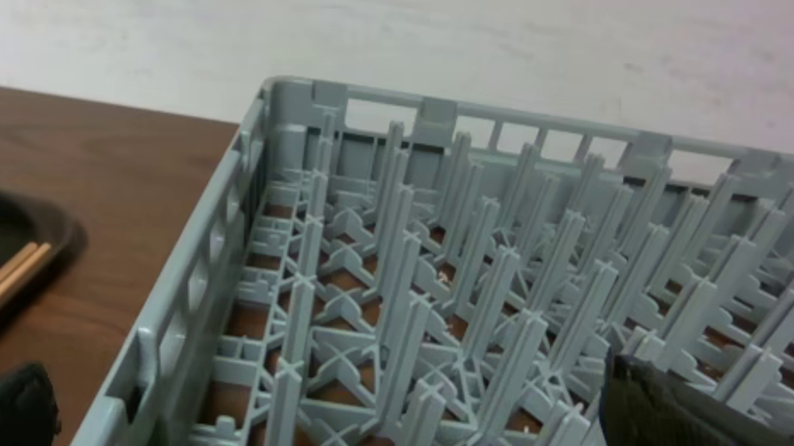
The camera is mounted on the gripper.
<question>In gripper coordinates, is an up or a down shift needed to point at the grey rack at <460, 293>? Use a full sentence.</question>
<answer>For pointing at the grey rack at <460, 293>, the required vertical shift in the end effector's frame is down.</answer>
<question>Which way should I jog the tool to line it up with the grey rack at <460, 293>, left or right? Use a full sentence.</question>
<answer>To grasp the grey rack at <460, 293>, the jaws have to slide right.</answer>
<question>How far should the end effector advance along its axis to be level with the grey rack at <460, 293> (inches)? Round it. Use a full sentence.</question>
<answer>The fingertips would draw even with the grey rack at <460, 293> after a forward move of 10 inches.</answer>
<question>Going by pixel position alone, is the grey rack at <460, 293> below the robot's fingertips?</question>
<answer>No.</answer>
